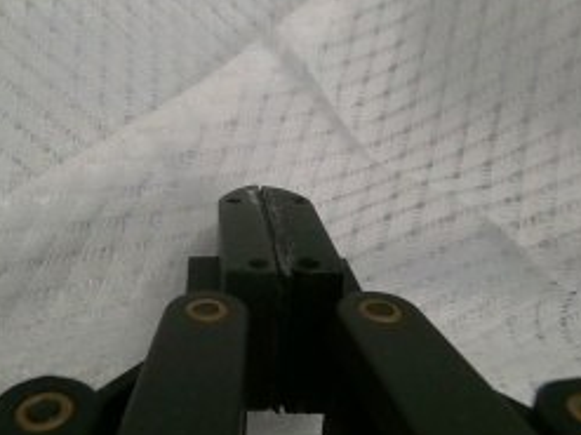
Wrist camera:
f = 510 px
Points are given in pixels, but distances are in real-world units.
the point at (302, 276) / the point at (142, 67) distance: 3 inches.
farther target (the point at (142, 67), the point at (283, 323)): The point at (142, 67).
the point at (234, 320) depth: 3 inches.
